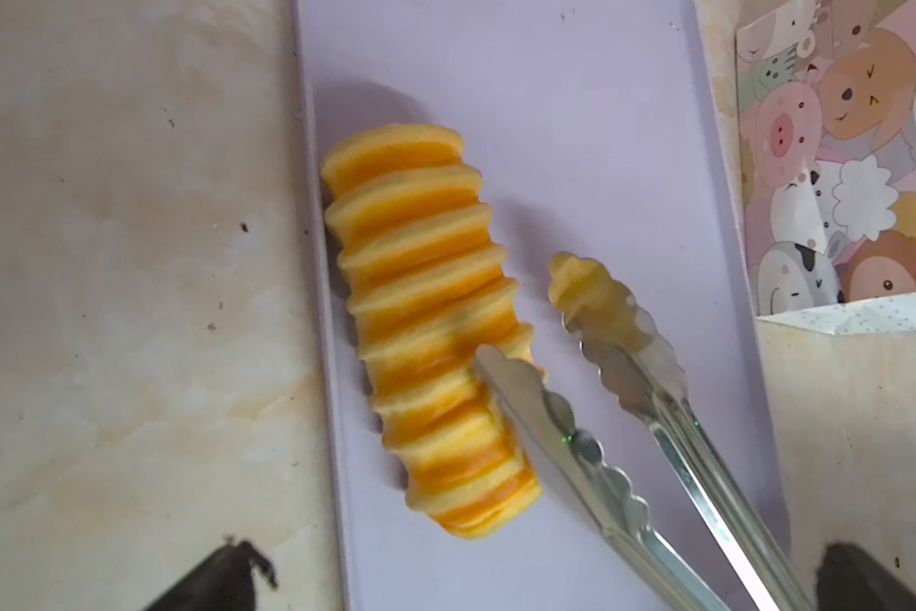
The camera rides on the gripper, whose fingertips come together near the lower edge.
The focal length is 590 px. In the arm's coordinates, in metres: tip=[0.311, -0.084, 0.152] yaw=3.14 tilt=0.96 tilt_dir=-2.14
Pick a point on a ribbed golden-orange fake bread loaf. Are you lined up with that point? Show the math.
Ribbed golden-orange fake bread loaf: at (433, 294)
Where the gripper would land if lowered straight down: (276, 510)
Error right in the image ≈ 0.034 m
Error up in the image ≈ 0.066 m
Image right, in the arm's axes = (cos(yaw), sin(yaw)) = (cos(3.14), sin(3.14)) = (-1.000, 0.002)
Image up, in the arm's axes = (-sin(yaw), cos(yaw)) = (-0.002, -1.000)
Move = error right × image right + error up × image up = 0.034 × (-1.000, 0.002) + 0.066 × (-0.002, -1.000) = (-0.034, -0.066) m
Goal = tip + move = (0.311, -0.084) + (-0.034, -0.066) = (0.277, -0.150) m
Length of the move = √((-0.034)² + (-0.066)²) = 0.074 m
Lined up (within 0.02 m)? 0.074 ≥ 0.02, so no
